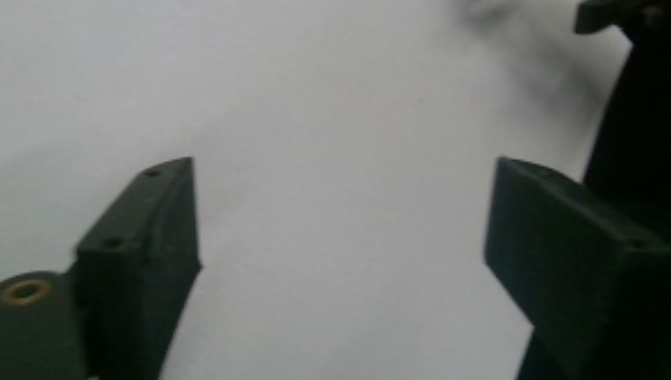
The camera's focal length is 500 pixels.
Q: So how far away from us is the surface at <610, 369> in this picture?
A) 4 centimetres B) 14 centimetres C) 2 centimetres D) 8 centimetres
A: D
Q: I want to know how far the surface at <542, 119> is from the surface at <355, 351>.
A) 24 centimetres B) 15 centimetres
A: A
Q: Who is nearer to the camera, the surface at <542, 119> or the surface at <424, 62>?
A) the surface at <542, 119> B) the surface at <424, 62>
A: B
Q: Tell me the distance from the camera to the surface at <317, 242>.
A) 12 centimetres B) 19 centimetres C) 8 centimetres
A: B
